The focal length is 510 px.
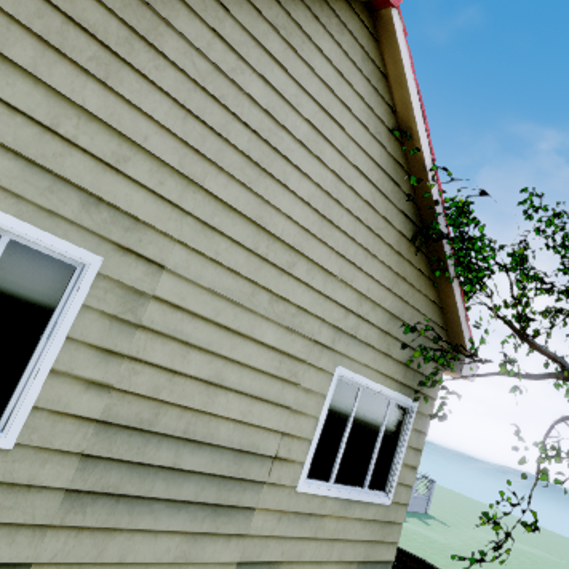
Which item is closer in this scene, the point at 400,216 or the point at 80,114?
the point at 80,114

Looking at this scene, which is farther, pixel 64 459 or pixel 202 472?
pixel 202 472

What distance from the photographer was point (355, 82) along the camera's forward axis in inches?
221

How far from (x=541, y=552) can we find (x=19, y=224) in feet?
159

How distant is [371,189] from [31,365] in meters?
3.98

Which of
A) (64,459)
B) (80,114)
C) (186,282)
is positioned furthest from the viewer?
(186,282)

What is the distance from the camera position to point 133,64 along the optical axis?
3.88m

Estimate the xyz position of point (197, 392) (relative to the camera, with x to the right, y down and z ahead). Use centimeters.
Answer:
(-73, 92, 465)

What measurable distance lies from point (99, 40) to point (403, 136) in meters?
3.84

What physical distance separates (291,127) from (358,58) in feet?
4.55

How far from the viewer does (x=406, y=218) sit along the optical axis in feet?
21.6

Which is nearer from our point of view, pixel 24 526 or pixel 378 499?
pixel 24 526

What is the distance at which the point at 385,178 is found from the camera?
244 inches

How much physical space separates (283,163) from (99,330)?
230 centimetres

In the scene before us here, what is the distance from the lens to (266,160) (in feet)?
15.9

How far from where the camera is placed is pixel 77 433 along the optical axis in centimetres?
397

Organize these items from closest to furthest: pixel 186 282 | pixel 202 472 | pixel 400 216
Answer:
1. pixel 186 282
2. pixel 202 472
3. pixel 400 216

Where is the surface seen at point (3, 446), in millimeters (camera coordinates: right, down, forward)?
(-1823, 1048, 3642)

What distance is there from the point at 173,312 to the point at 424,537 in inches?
1169

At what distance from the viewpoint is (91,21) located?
12.0 ft

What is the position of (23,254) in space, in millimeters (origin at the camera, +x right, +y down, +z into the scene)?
(-1738, -220, 3618)

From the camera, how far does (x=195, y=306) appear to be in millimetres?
4524

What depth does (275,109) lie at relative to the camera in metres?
4.86
